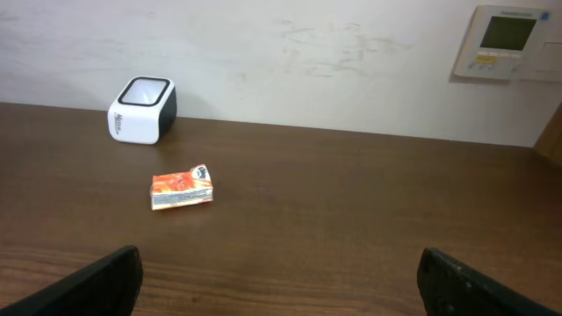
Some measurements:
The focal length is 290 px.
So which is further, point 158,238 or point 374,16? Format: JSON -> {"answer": "point 374,16"}
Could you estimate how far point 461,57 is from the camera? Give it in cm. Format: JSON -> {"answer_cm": 54.6}
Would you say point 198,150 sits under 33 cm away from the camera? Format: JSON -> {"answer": false}
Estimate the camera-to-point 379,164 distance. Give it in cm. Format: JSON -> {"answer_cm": 51.1}
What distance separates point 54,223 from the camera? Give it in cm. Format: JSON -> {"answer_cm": 32.9}
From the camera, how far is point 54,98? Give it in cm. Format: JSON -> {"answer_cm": 62.2}
